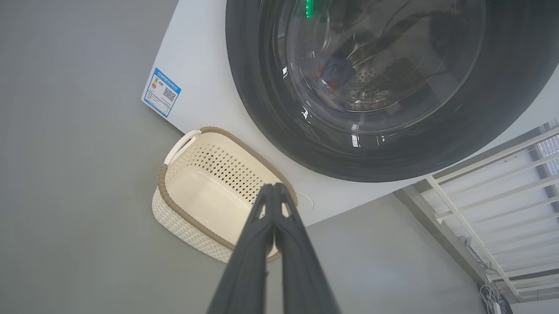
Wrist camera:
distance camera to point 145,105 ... 47.8 centimeters.
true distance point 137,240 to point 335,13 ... 47.7 centimeters.
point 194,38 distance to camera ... 36.5 centimeters.
